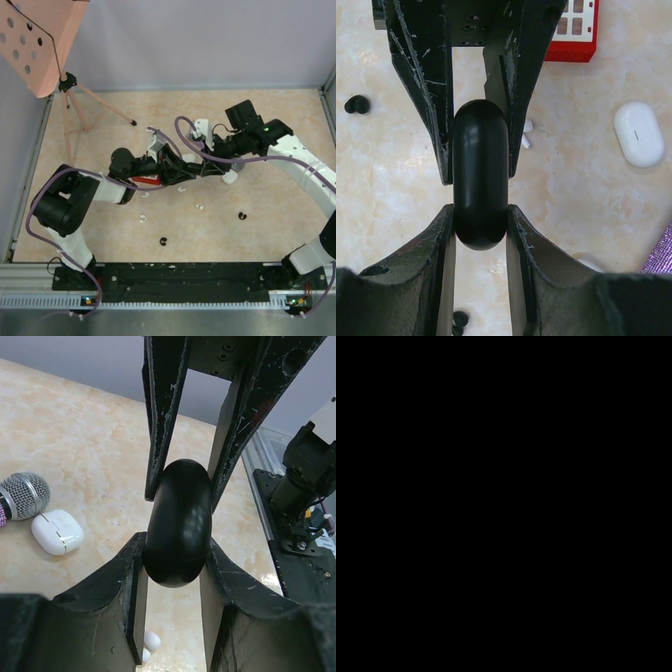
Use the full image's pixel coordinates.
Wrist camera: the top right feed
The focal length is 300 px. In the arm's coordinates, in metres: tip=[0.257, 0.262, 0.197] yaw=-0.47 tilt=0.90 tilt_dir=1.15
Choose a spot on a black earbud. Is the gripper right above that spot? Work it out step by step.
Black earbud: pixel (357, 106)
Spot straight below the gripper: (483, 212)
Error right in the image ≈ -0.156 m
Error up in the image ≈ 0.097 m
Image right, in the arm's axes = (cos(yaw), sin(yaw)) = (cos(-0.47), sin(-0.47)) = (0.892, -0.453)
Image up, in the arm's axes = (-sin(yaw), cos(yaw)) = (0.453, 0.892)
Move = error right × image right + error up × image up = -0.156 × (0.892, -0.453) + 0.097 × (0.453, 0.892) = (-0.095, 0.157) m
Goal = tip + move = (0.257, 0.262) + (-0.095, 0.157) = (0.162, 0.419) m
Length of the move = √((-0.095)² + 0.157²) = 0.184 m
Lined up (within 0.02 m)? 0.184 ≥ 0.02, so no
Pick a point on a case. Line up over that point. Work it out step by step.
Case: pixel (637, 133)
Spot straight below the gripper: (483, 212)
Error right in the image ≈ 0.140 m
Error up in the image ≈ 0.062 m
Image right, in the arm's axes = (cos(yaw), sin(yaw)) = (cos(-0.47), sin(-0.47)) = (0.892, -0.453)
Image up, in the arm's axes = (-sin(yaw), cos(yaw)) = (0.453, 0.892)
Move = error right × image right + error up × image up = 0.140 × (0.892, -0.453) + 0.062 × (0.453, 0.892) = (0.153, -0.008) m
Goal = tip + move = (0.257, 0.262) + (0.153, -0.008) = (0.410, 0.254) m
Length of the move = √(0.153² + (-0.008)²) = 0.153 m
Lined up to begin with (within 0.02 m)? 0.153 ≥ 0.02, so no
